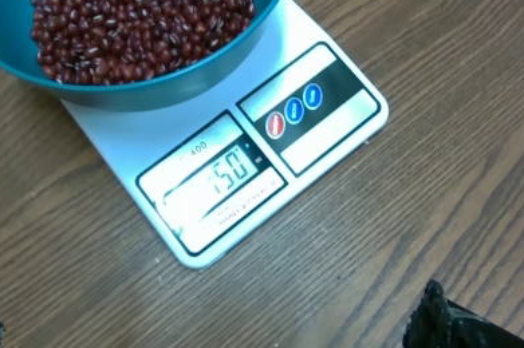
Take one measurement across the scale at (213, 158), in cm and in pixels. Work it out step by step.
Physical span ≈ 15.2 cm
Edges: (127, 192), (331, 39)
Apparent span = √((331 − 127)² + (192 − 39)²) = 255 px
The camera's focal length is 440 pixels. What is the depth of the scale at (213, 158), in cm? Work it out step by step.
Depth = focal length × physical span / apparent span = 440 × 15.2 / 255 = 26.2 cm
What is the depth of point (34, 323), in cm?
24.3
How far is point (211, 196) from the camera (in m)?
0.24
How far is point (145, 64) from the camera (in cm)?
22.3
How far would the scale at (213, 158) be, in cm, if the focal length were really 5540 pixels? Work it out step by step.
Depth = focal length × physical span / apparent span = 5540 × 15.2 / 255 = 330.2 cm
